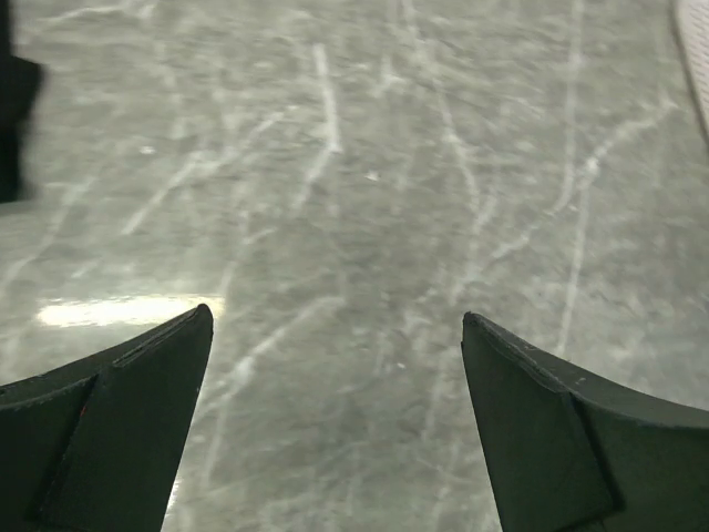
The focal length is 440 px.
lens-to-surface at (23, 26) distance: 12.6 inches.
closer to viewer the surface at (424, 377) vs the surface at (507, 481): The surface at (507, 481).
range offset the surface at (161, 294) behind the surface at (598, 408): 9.4 inches.
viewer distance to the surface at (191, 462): 11.6 inches.
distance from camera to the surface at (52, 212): 11.9 inches.
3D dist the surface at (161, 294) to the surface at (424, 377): 8.3 inches.
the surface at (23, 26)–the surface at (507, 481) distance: 16.7 inches.
